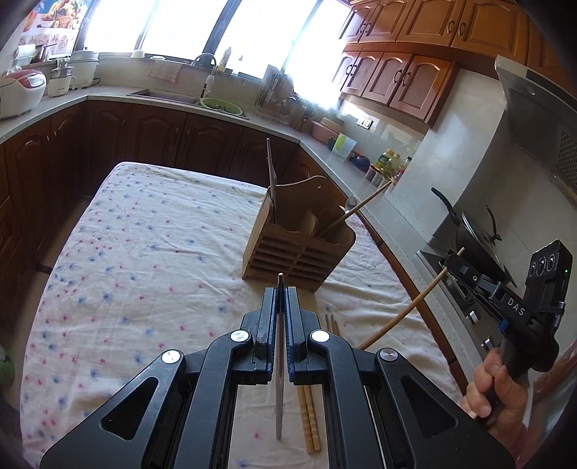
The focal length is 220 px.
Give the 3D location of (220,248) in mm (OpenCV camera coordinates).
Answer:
(-104, 21, 394)

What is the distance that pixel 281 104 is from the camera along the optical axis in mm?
1461

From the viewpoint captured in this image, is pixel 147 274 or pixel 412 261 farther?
pixel 412 261

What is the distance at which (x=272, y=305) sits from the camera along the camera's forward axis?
0.354 feet

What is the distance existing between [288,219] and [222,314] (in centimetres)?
18.0

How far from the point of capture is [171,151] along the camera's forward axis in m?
1.175

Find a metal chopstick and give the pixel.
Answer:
(280, 360)

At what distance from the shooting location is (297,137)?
4.444 ft

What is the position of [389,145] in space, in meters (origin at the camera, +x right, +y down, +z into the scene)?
(0.777, -0.635, 1.311)

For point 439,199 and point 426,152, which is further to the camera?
point 426,152

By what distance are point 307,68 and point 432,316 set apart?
6.849 ft

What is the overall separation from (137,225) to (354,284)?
0.461m

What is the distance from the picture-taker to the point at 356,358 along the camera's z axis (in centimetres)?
7.2

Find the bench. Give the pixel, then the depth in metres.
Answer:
(152, 230), 0.354 metres

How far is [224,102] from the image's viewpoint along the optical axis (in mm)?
1314

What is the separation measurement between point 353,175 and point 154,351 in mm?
1176

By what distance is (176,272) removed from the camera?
0.314 m

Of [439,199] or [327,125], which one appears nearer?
[439,199]

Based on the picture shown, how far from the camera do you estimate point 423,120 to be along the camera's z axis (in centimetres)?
79.0

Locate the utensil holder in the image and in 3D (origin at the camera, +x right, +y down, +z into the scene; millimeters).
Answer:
(299,249), at (33, 18, 334)
